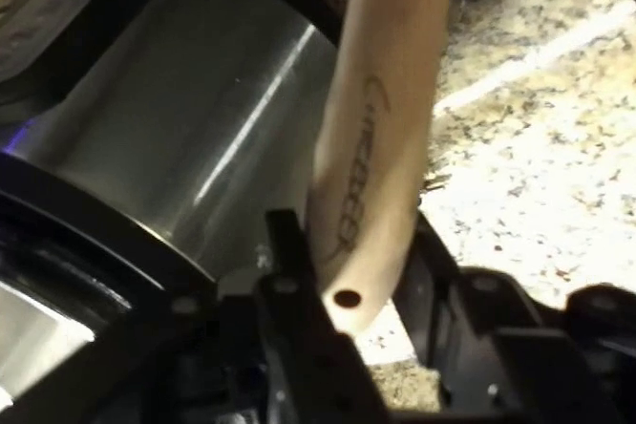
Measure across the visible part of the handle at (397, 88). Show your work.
Physical size: about 2.1 cm
Endpoints: (334, 79), (434, 94)
Size in the image = sqrt((434 - 334)^2 + (94 - 79)^2) = 101 px
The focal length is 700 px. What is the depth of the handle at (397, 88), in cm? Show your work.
Distance = focal length * physical size / size in the image = 700 * 2.1 / 101 = 14.6 cm
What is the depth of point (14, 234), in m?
0.255
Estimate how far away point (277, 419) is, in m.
0.100
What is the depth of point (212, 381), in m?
0.120
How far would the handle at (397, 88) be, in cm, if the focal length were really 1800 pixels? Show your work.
Distance = focal length * physical size / size in the image = 1800 * 2.1 / 101 = 37.4 cm
